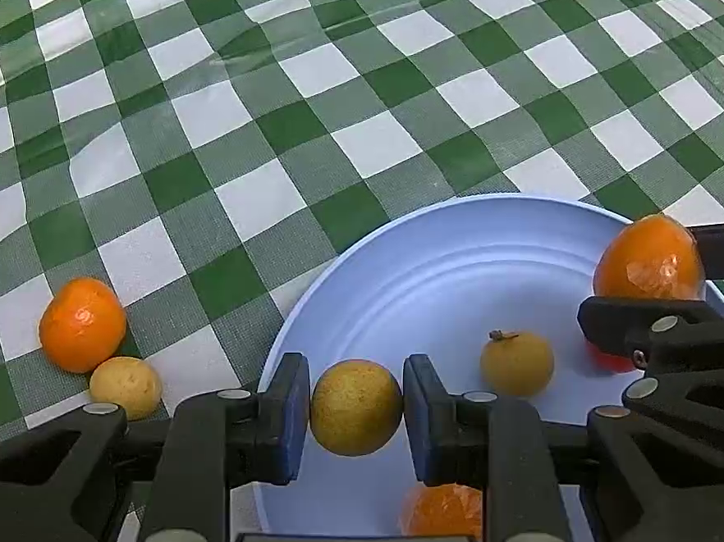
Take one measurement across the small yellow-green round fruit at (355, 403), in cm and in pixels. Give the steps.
Real size ≈ 2.3 cm
Edges: (355, 359), (355, 456)
Size in pixels = 456 - 359 = 97 px
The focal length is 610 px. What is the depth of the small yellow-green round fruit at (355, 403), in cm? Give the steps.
Depth = focal length * real size / size in pixels = 610 * 2.3 / 97 = 14.5 cm
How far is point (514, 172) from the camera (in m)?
0.286
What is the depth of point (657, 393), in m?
0.108
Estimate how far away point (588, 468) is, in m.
0.091
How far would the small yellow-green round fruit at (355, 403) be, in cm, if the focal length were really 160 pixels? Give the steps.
Depth = focal length * real size / size in pixels = 160 * 2.3 / 97 = 3.8 cm
